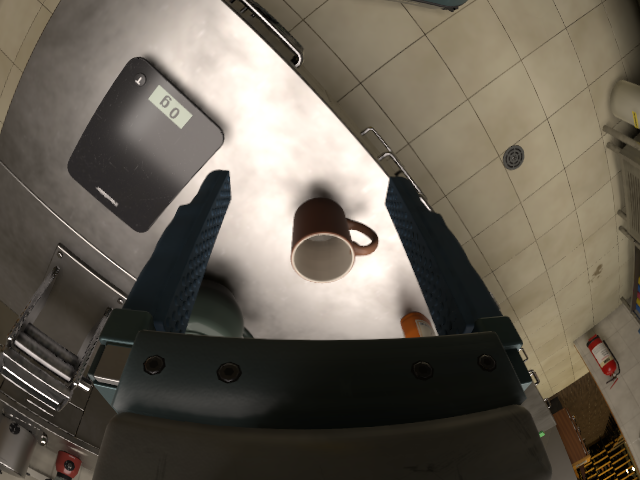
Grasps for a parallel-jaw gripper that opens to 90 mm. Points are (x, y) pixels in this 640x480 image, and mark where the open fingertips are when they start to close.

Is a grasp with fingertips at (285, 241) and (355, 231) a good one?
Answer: Yes

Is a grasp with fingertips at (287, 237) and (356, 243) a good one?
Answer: Yes

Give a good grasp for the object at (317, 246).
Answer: [[286, 247], [355, 241]]

